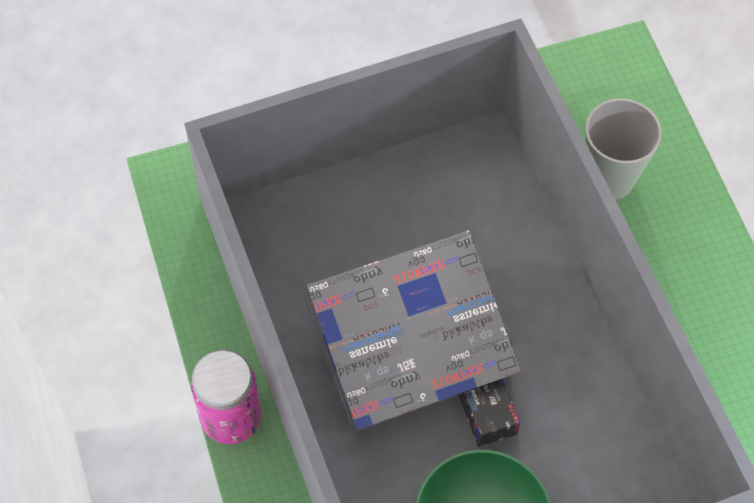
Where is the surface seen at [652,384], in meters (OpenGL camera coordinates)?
(0.299, -0.145, -1.569)

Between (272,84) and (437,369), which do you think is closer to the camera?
(437,369)

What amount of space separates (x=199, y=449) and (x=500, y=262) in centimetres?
93.5

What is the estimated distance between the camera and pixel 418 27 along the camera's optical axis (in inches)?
111.73

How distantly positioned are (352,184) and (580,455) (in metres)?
0.42

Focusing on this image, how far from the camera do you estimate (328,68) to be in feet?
9.16

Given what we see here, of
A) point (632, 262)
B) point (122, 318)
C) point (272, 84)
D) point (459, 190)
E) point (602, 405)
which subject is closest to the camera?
point (632, 262)

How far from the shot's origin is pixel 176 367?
250.8cm

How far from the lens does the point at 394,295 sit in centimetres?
156.3

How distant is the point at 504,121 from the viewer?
69.77 inches

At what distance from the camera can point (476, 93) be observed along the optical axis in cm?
172.0

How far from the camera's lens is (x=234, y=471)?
1.57 m

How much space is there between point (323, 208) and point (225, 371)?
0.969 ft

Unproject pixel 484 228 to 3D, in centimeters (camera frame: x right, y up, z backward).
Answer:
(12.7, 2.7, -170.4)

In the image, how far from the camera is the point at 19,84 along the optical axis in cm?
277.1

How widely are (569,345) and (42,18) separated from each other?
159.4 cm

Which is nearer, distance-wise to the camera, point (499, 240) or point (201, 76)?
point (499, 240)

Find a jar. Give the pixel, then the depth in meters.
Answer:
(226, 397), 1.484 meters
